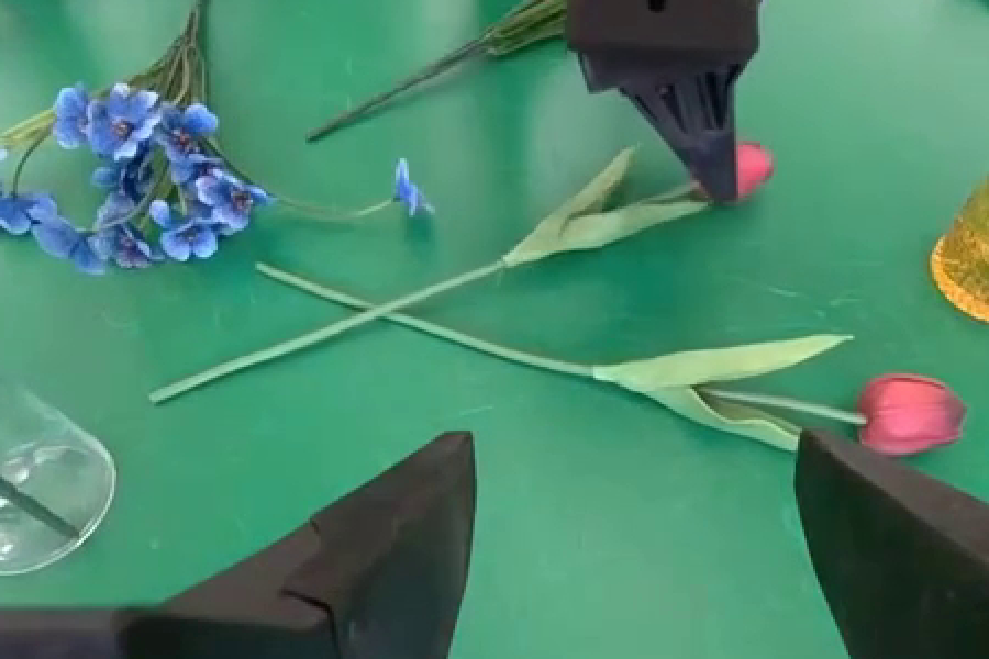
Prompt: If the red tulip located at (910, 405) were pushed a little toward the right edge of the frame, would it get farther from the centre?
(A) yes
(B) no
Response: A

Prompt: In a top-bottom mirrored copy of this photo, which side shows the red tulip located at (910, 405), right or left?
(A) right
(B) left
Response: A

